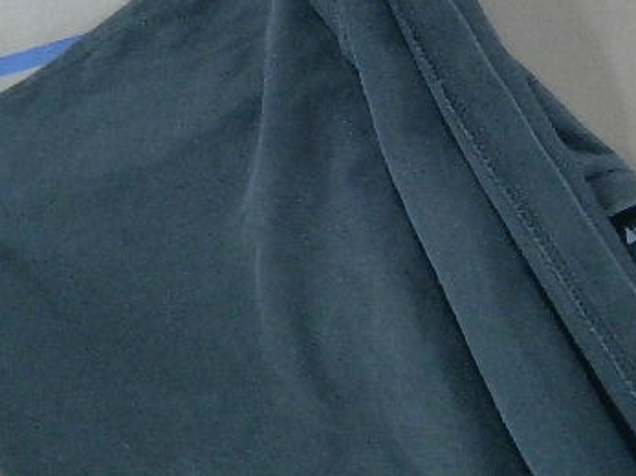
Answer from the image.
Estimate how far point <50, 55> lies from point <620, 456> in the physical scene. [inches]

12.7

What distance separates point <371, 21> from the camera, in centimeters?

31.7

